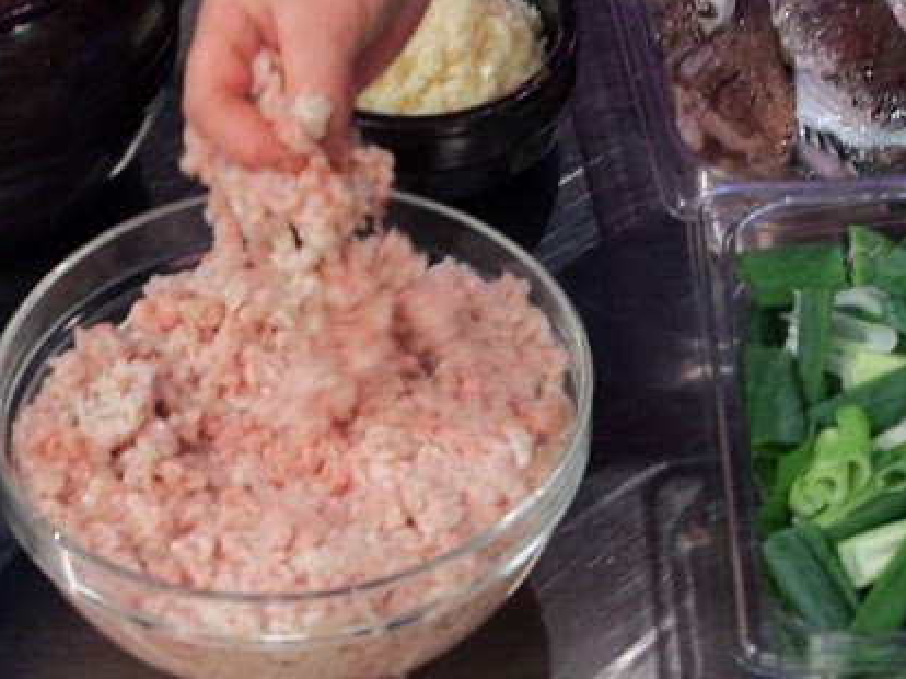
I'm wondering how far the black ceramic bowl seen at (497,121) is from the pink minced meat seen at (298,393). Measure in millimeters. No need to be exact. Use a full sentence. The Euclidean distance from the pink minced meat seen at (298,393) to the black ceramic bowl seen at (497,121) measures 204 mm.
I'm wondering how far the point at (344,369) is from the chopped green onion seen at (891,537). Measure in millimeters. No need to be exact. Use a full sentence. The Euclidean distance from the chopped green onion seen at (891,537) to the point at (344,369) measures 223 mm.
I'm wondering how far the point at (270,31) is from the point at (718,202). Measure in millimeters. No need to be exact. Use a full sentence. The Euclidean distance from the point at (718,202) to the point at (270,31) measures 256 mm.
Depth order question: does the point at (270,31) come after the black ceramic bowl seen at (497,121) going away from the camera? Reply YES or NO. NO.
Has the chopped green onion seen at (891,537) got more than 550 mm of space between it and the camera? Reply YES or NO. YES.
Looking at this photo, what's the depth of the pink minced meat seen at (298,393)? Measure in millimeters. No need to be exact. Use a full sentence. The estimated depth of the pink minced meat seen at (298,393) from the camera is 1025 mm.
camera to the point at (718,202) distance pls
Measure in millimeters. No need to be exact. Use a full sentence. The point at (718,202) has a depth from the camera of 1164 mm.
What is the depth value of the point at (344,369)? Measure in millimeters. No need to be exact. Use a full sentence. The depth at the point at (344,369) is 1025 mm.
